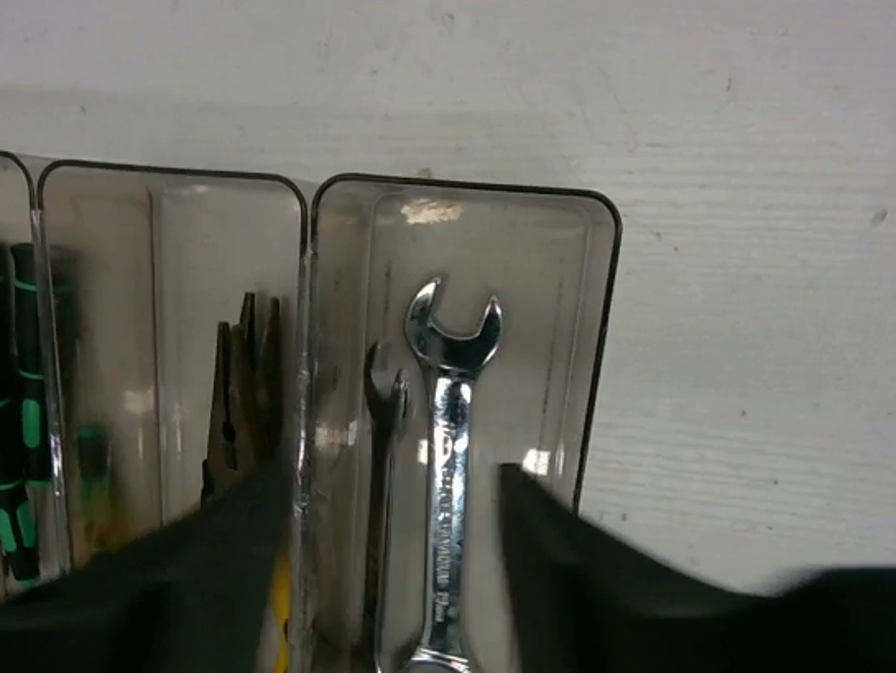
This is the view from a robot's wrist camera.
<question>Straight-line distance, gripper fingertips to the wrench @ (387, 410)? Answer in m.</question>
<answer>0.086 metres.</answer>
